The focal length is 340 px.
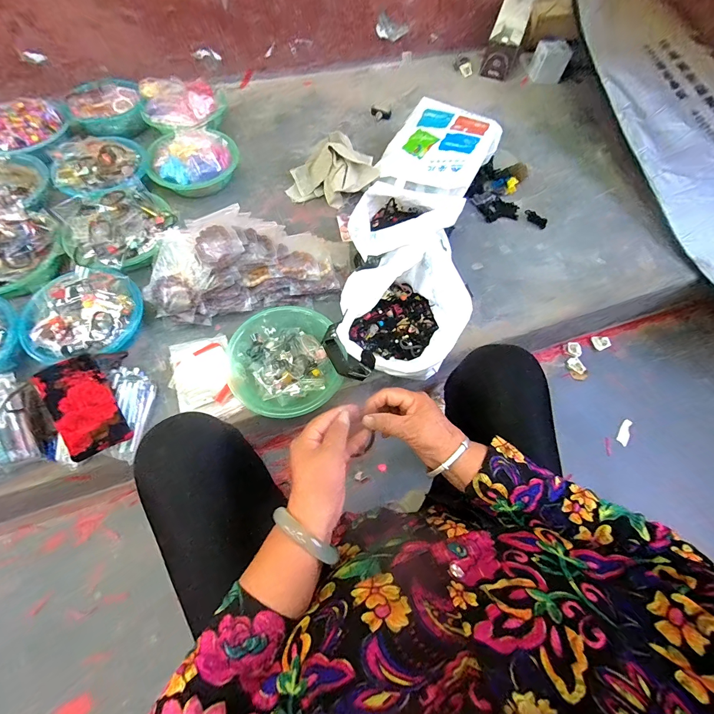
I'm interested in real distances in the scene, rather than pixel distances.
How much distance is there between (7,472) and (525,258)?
1259mm

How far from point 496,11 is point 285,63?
2.693 ft

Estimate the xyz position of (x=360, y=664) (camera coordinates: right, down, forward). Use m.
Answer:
(0.002, 0.188, 0.207)

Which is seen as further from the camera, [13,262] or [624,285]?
[624,285]

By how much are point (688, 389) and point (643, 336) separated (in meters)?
0.19

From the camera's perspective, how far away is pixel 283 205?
0.95 meters

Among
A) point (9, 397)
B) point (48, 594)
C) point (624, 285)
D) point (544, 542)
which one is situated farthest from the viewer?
point (624, 285)

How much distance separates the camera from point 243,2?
1033 mm

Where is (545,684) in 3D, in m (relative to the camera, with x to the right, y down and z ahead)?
(0.097, 0.169, 0.175)

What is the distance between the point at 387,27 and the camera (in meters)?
1.25

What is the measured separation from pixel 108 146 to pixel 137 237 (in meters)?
0.31

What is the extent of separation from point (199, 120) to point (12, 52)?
57.5cm

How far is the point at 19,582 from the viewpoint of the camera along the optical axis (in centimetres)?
73.1

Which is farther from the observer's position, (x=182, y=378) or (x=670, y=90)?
(x=670, y=90)

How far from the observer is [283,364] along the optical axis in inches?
27.78

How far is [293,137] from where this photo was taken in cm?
109.2

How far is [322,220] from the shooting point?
93.9 cm

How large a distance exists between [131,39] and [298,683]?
158.8 centimetres

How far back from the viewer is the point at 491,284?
866 mm

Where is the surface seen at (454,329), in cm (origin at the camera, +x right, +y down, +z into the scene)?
(18.2, -5.2, 63.1)

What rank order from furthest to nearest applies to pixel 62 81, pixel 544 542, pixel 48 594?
pixel 62 81
pixel 48 594
pixel 544 542

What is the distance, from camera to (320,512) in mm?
317
